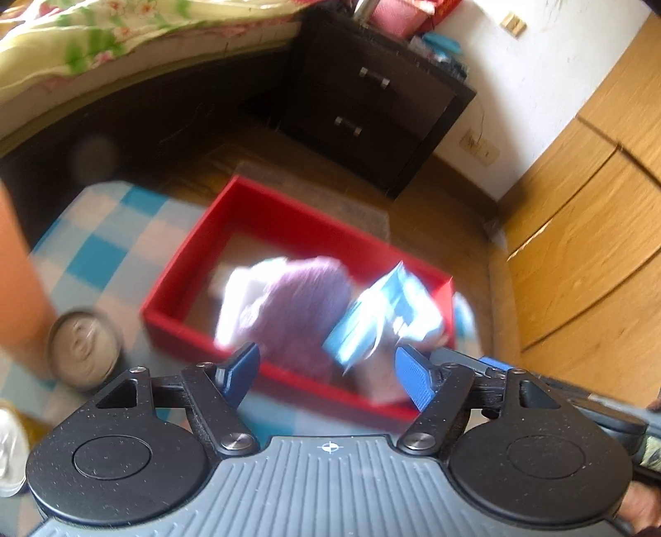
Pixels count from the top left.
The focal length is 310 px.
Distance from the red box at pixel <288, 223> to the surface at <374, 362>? About 17.6 centimeters.
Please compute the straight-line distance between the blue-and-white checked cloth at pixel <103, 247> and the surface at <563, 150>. About 136.5 centimeters.
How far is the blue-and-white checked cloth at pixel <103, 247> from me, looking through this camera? About 26.7 centimeters.
